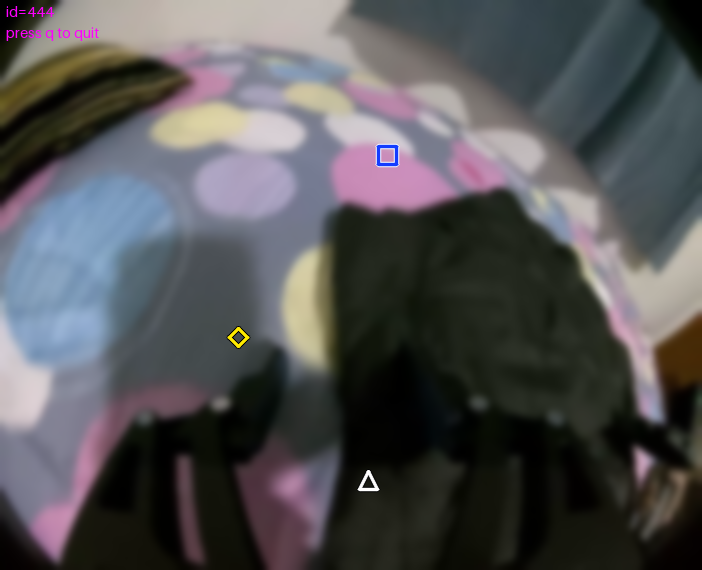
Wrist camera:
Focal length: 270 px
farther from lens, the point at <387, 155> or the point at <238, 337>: the point at <387, 155>
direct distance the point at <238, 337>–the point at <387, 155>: 0.250 meters
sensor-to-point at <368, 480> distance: 0.099 meters
